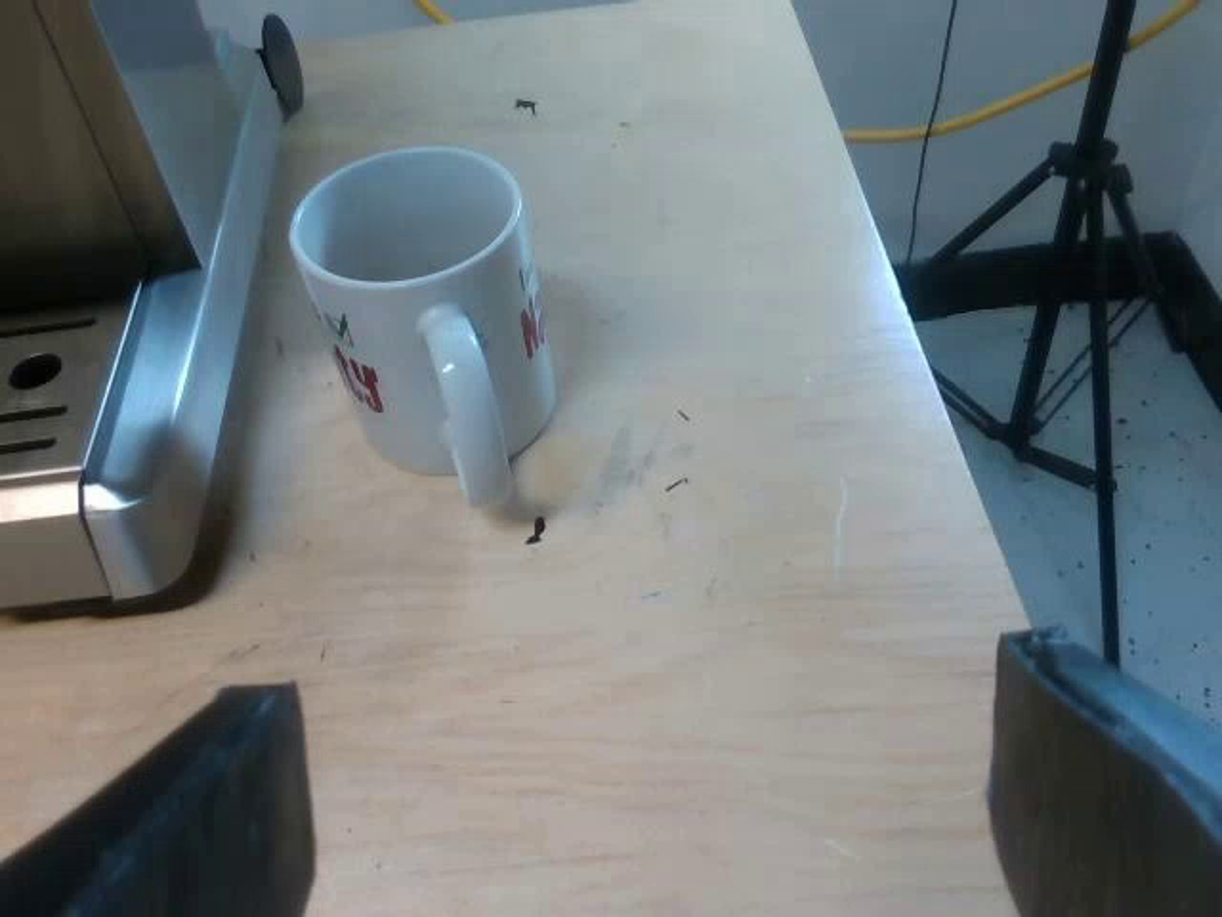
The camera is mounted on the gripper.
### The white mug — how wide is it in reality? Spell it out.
three inches

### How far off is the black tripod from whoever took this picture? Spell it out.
forty-eight inches

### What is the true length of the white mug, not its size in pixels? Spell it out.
five inches

